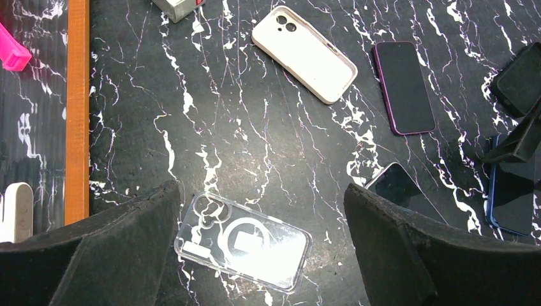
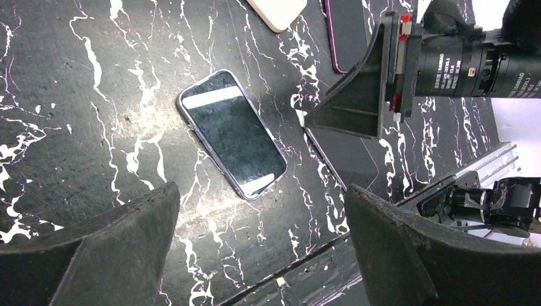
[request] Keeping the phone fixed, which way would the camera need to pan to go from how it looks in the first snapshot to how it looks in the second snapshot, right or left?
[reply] Right
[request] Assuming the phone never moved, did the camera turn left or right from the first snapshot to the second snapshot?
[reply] Right
